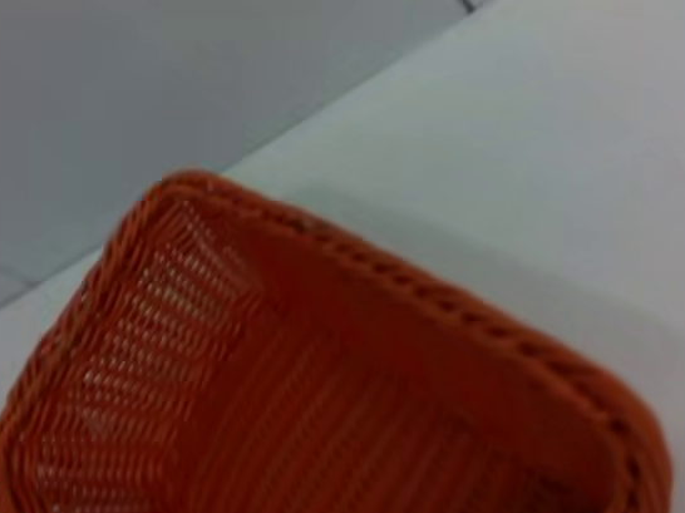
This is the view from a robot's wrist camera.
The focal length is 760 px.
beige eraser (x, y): Not in frame
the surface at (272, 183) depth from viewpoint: 48.4 centimeters
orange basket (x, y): (335, 413)
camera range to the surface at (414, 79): 45.4 centimeters
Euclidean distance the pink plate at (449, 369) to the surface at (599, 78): Can't see any pink plate
